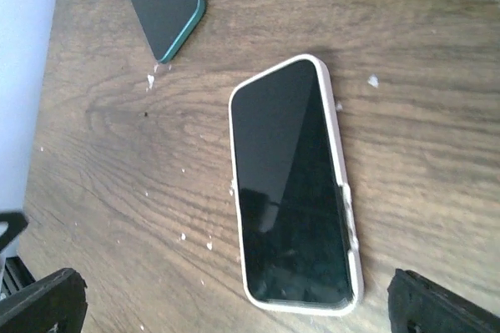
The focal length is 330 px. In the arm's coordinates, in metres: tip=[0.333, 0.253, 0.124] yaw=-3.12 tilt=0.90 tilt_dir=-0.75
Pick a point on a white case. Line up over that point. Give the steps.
White case: pixel (354, 263)
Going straight down, the gripper lands at: (371, 257)
Offset right in the picture ≈ -0.006 m
Offset up in the picture ≈ -0.002 m
Picture right, in the arm's axes = (cos(yaw), sin(yaw)) = (cos(-3.12), sin(-3.12)) = (-1.000, -0.022)
Picture up, in the arm's axes = (-sin(yaw), cos(yaw)) = (0.022, -1.000)
Move = offset right * picture right + offset up * picture up = -0.006 * (-1.000, -0.022) + (-0.002) * (0.022, -1.000) = (0.006, 0.002) m
New position = tip + move = (0.333, 0.253) + (0.006, 0.002) = (0.339, 0.255) m
Distance to move = sqrt(0.006^2 + 0.002^2) = 0.006 m
Lined up already (within 0.02 m)? 0.006 < 0.02, so yes
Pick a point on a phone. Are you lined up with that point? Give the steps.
Phone: pixel (300, 261)
Going straight down, the gripper lands at: (371, 257)
Offset right in the picture ≈ -0.036 m
Offset up in the picture ≈ -0.003 m
Picture right, in the arm's axes = (cos(yaw), sin(yaw)) = (cos(-3.12), sin(-3.12)) = (-1.000, -0.022)
Picture up, in the arm's axes = (-sin(yaw), cos(yaw)) = (0.022, -1.000)
Move = offset right * picture right + offset up * picture up = -0.036 * (-1.000, -0.022) + (-0.003) * (0.022, -1.000) = (0.036, 0.004) m
New position = tip + move = (0.333, 0.253) + (0.036, 0.004) = (0.369, 0.257) m
Distance to move = sqrt(0.036^2 + 0.004^2) = 0.036 m
Lined up (within 0.02 m)? 0.036 >= 0.02, so no
